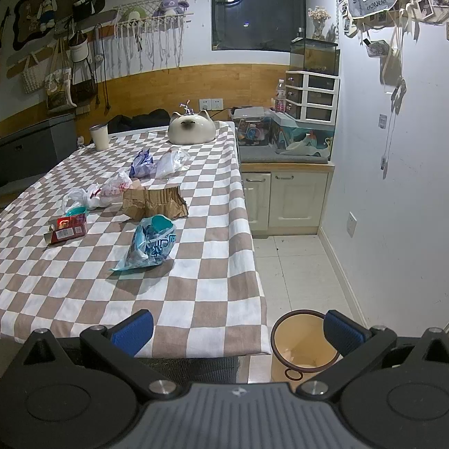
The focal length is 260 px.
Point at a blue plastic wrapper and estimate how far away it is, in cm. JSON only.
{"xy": [153, 240], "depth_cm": 32.0}
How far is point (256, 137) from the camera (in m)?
1.469
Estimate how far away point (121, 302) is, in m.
0.297
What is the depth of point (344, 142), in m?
1.182
